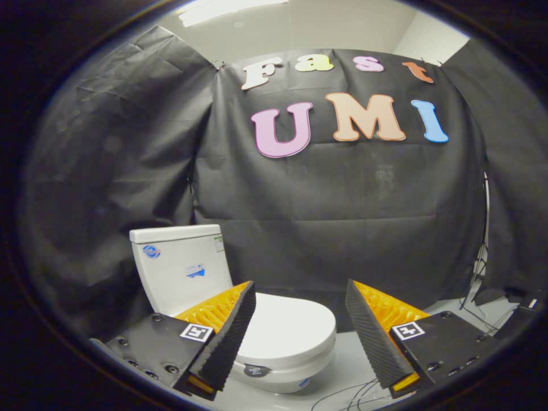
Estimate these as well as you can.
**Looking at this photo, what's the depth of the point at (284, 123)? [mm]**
867 mm.

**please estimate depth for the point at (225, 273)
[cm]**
67.1 cm.

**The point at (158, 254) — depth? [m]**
0.472 m.

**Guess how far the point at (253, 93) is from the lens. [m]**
0.936 m.

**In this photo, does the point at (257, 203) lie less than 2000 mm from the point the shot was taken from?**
Yes.

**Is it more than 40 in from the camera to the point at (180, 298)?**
No.

